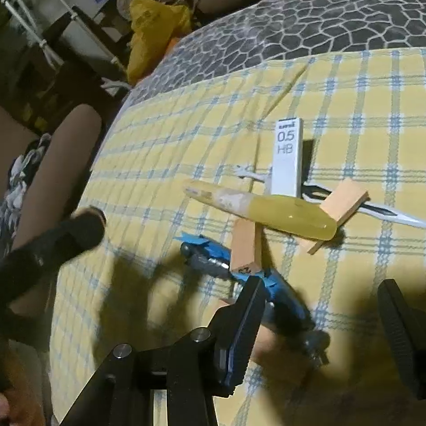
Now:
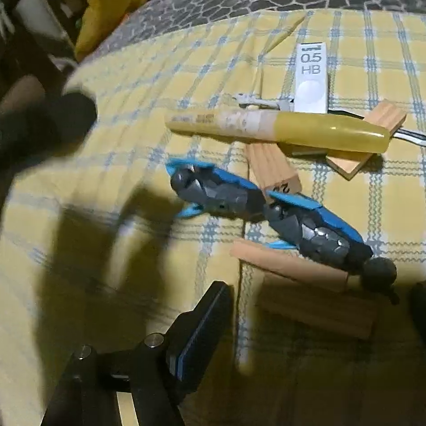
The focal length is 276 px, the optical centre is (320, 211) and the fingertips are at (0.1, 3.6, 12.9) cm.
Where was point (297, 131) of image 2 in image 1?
[264, 217]
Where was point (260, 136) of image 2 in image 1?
[242, 215]
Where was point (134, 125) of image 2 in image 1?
[164, 185]
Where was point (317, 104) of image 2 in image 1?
[287, 186]
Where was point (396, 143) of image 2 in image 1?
[358, 219]
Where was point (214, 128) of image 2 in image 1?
[213, 203]
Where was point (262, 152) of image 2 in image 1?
[243, 230]
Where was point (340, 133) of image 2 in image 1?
[295, 222]
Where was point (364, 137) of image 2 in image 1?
[313, 227]
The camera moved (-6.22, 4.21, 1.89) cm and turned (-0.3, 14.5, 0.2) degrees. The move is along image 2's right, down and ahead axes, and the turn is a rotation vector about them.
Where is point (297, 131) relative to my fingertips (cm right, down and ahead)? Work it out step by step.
Same point in image 1: (264, 217)
Lens distortion: small
Without the rotation = (264, 217) rotated by (0.3, -14.5, -0.2) degrees = (186, 216)
Parallax in x = 186 - 297 = -111 px
Pixels from centre = 186 - 320 = -134 px
Depth = (focal length · move right - pixels from centre · move ahead) / parallax = (276 · (-6.22) - (-134) · 1.89) / (-111) = (-1716.72 - (-253.26)) / (-111) = -1463.46 / (-111) = 13.2 cm
Right of the camera = (x - centre x) · depth / focal length = (297 - 320) · 13.2 / 276 = -1.1 cm
Down from the camera = (y - centre y) · depth / focal length = (131 - 211) · 13.2 / 276 = -3.8 cm
From the fingertips = (right, down, depth) - fingertips = (-1.1, -3.8, 13.2) - (0.1, 3.6, 12.9) = (-1.2, -7.4, 0.3) cm
Between the fingers? no
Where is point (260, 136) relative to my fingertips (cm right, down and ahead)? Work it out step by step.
Same point in image 1: (242, 215)
Lens distortion: small
Without the rotation = (242, 215) rotated by (0.3, -14.5, -0.2) degrees = (159, 214)
Parallax in x = 159 - 260 = -101 px
Pixels from centre = 159 - 320 = -161 px
Depth = (focal length · move right - pixels from centre · move ahead) / parallax = (276 · (-6.22) - (-161) · 1.89) / (-101) = (-1716.72 - (-304.29)) / (-101) = -1412.43 / (-101) = 14.0 cm
Right of the camera ≈ -3.2 cm
Down from the camera ≈ -4.0 cm
From the fingertips = (right, down, depth) - fingertips = (-3.2, -4.0, 14.0) - (0.1, 3.6, 12.9) = (-3.3, -7.6, 1.1) cm
Between the fingers? no
